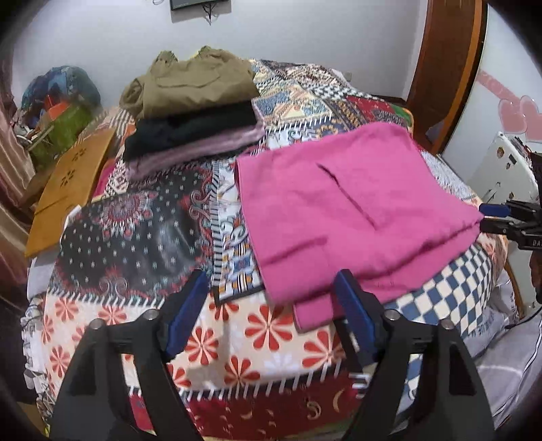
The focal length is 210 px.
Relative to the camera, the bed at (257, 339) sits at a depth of 0.14 m.
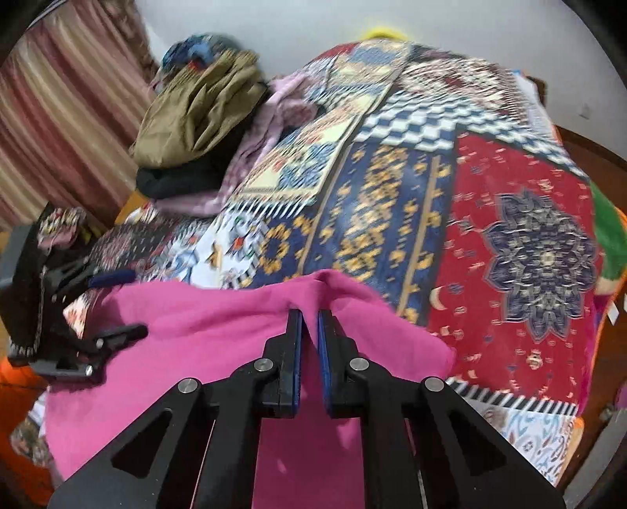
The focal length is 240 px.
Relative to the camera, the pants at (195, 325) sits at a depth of 0.14 m.
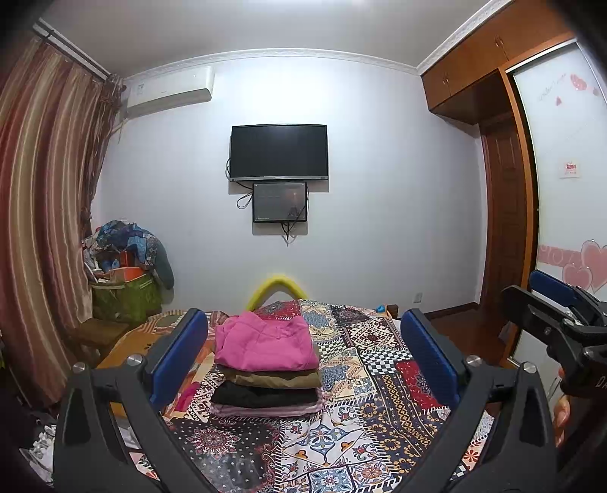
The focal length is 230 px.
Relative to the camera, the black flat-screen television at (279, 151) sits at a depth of 1.61 m.
